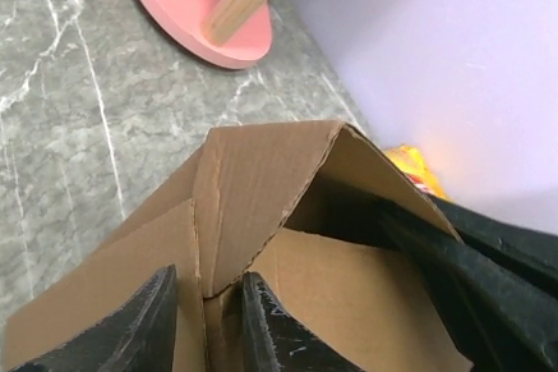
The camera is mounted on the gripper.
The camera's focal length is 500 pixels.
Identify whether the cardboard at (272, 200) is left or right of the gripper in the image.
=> right
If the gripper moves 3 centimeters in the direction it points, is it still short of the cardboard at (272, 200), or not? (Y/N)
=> N
